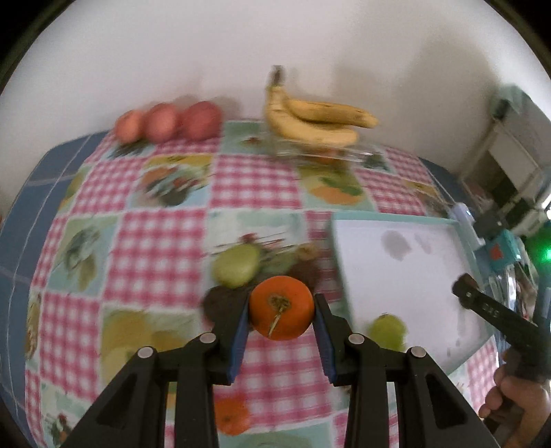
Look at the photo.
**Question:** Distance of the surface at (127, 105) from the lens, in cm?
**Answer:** 30 cm.

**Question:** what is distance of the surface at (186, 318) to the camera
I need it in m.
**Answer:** 0.19 m.

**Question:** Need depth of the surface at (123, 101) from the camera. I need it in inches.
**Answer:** 11 in.

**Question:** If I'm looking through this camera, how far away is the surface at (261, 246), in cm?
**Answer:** 24 cm.

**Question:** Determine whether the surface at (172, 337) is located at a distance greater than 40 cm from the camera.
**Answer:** No.

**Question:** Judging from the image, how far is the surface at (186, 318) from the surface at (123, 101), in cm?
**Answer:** 47 cm.

